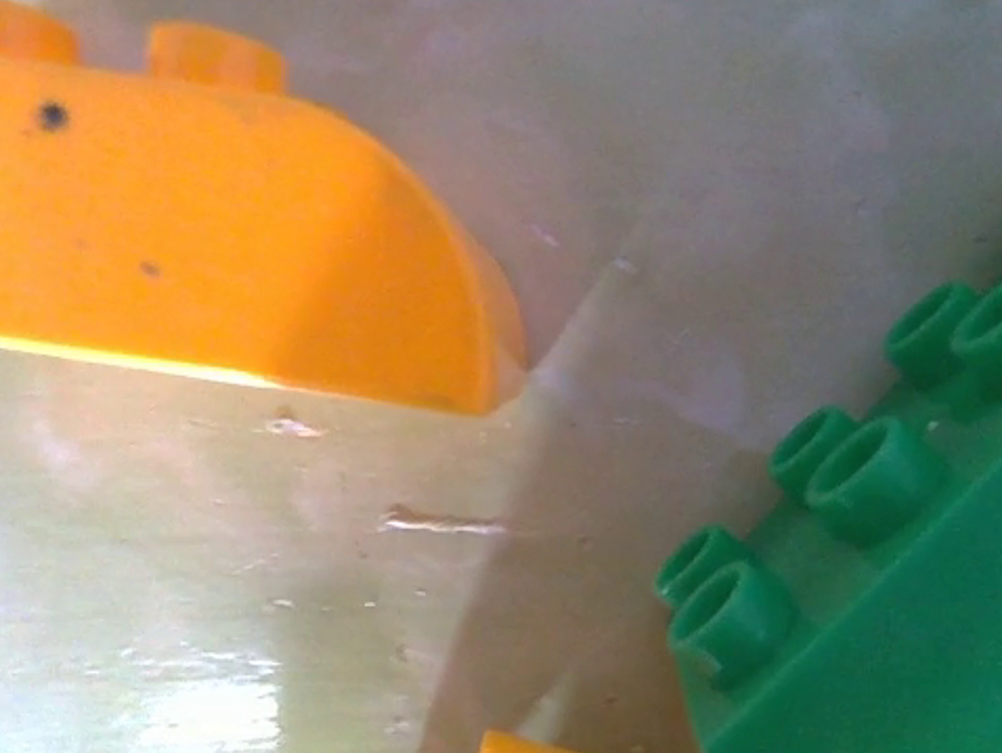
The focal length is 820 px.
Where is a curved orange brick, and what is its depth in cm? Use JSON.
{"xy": [170, 238], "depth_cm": 5.3}
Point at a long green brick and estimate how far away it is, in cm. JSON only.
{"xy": [986, 594], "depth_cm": 5.6}
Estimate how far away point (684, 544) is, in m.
0.087
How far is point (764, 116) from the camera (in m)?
0.082
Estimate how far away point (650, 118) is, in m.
0.082
